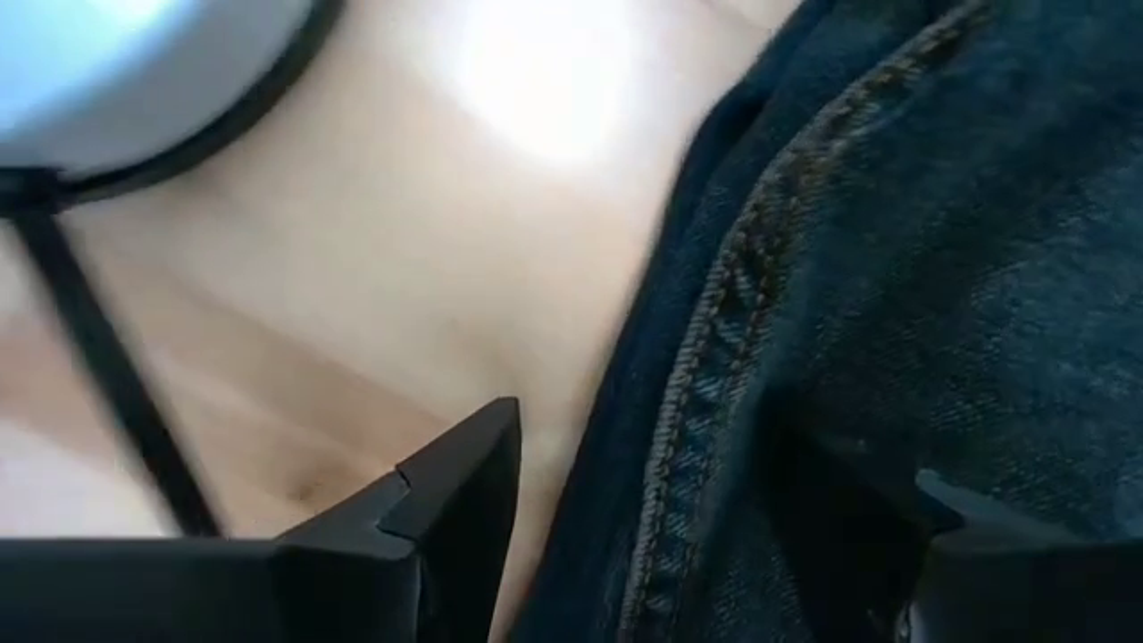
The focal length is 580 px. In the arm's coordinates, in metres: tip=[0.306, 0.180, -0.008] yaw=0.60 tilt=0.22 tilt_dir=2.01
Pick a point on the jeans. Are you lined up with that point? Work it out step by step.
Jeans: at (890, 297)
Going straight down, the gripper lands at: (635, 426)
Error right in the image ≈ 0.046 m
Error up in the image ≈ 0.025 m
Image right, in the arm's axes = (cos(yaw), sin(yaw)) = (cos(0.60), sin(0.60)) = (0.825, 0.565)
Image up, in the arm's axes = (-sin(yaw), cos(yaw)) = (-0.565, 0.825)
Move = error right × image right + error up × image up = 0.046 × (0.825, 0.565) + 0.025 × (-0.565, 0.825) = (0.024, 0.047) m
Target = tip + move = (0.306, 0.180) + (0.024, 0.047) = (0.330, 0.227) m
Distance to move = √(0.024² + 0.047²) = 0.053 m
Lined up (within 0.02 m)? 0.053 ≥ 0.02, so no
